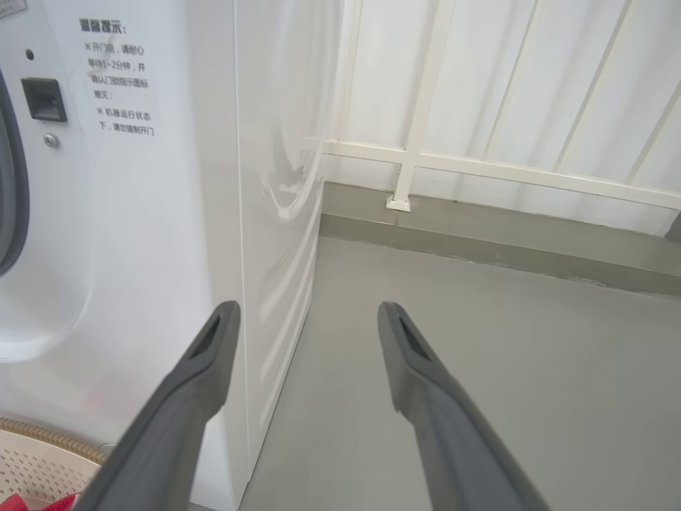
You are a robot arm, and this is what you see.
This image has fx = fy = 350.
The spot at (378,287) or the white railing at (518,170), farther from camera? The white railing at (518,170)
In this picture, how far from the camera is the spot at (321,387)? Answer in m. 0.568 m
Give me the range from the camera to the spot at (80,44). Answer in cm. 13.0 cm
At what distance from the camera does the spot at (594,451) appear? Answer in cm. 54.7 cm
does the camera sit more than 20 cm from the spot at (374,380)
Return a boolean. True
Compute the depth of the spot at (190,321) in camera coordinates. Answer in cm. 21.0 cm
